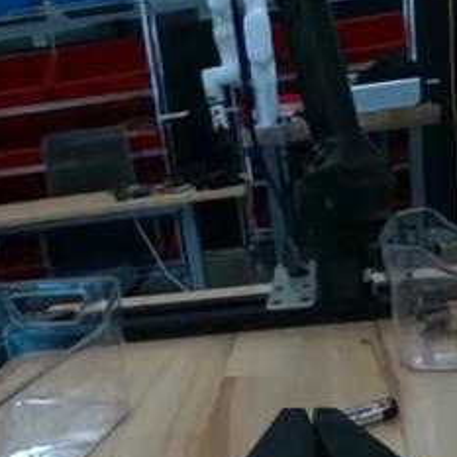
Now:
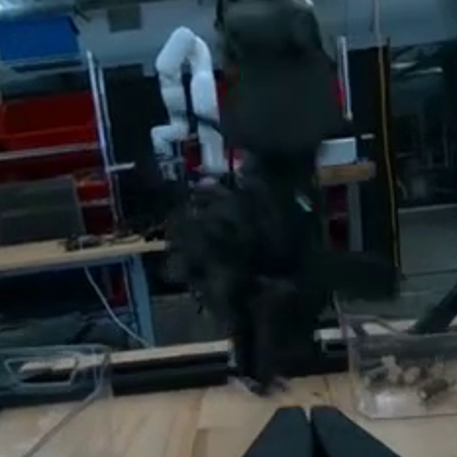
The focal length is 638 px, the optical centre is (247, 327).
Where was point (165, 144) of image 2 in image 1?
[217, 87]
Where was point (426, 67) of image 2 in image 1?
out of view
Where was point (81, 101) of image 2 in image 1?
[133, 46]
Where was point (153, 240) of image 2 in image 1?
[204, 189]
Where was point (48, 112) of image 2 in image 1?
[100, 60]
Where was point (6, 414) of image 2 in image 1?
[23, 358]
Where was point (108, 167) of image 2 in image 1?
[161, 116]
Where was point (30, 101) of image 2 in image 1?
[82, 48]
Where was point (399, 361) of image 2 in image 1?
out of view
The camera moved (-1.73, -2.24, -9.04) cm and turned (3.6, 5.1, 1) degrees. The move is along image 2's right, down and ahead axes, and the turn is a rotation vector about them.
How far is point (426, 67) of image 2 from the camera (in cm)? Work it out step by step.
Match in image 1: out of view, so can't triangulate
Depth: about 486.5 cm
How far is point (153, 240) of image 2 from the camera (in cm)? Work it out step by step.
Match in image 1: (204, 189)
Lens distortion: small
Without the rotation = (204, 189) rotated by (-3.6, -5.1, -1) degrees = (145, 231)
Shift in y = 231 - 240 = -9 px, too small to triangulate
Depth: about 291.6 cm
